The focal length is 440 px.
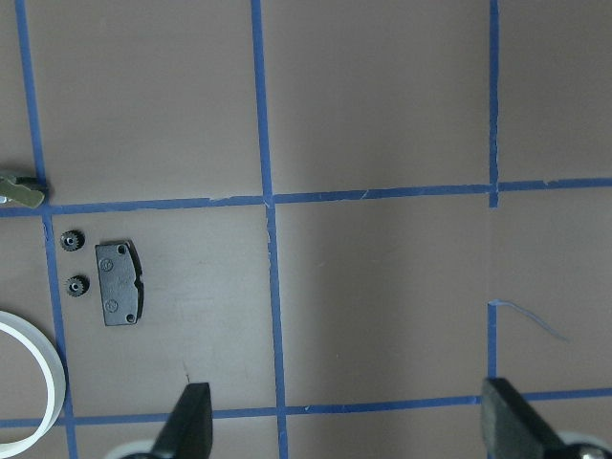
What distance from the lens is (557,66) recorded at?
468 millimetres

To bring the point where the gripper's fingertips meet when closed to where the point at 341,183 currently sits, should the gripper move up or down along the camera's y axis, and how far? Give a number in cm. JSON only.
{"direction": "up", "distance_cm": 10.9}

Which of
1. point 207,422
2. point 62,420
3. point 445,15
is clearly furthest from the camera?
point 62,420

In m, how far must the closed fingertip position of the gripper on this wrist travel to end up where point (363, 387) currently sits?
0.367

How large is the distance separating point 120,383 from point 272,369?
0.560 feet

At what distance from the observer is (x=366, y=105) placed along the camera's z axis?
470mm

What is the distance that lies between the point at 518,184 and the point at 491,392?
1.304ft

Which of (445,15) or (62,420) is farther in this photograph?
(62,420)

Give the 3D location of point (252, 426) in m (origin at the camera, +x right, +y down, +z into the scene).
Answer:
(-0.064, 0.224, 0.507)

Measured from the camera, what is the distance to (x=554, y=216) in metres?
0.486

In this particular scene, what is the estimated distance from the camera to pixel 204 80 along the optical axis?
464 mm

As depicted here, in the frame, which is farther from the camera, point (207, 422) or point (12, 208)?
point (12, 208)

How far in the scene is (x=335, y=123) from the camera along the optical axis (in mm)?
471

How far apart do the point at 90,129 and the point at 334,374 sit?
375 millimetres

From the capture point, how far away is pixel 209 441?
144 millimetres

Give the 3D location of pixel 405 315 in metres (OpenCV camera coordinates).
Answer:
(0.109, 0.094, 0.495)

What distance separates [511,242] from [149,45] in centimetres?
43.9

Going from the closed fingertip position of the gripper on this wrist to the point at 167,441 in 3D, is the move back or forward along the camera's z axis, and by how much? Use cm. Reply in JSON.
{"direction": "back", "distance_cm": 4.9}

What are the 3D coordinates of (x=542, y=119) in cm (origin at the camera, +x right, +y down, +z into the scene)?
(25.1, -12.0, 47.4)

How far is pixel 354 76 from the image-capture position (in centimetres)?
46.6

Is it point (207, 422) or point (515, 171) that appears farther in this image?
point (515, 171)

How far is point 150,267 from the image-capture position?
48.4 cm

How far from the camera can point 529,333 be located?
0.500 metres

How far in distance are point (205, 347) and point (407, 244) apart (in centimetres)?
25.3

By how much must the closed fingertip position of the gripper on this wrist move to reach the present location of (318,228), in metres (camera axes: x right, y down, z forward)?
(-0.001, -0.061, 0.323)

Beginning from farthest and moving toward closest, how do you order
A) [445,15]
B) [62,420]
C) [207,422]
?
[62,420], [445,15], [207,422]

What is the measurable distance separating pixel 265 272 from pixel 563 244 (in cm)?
33.1
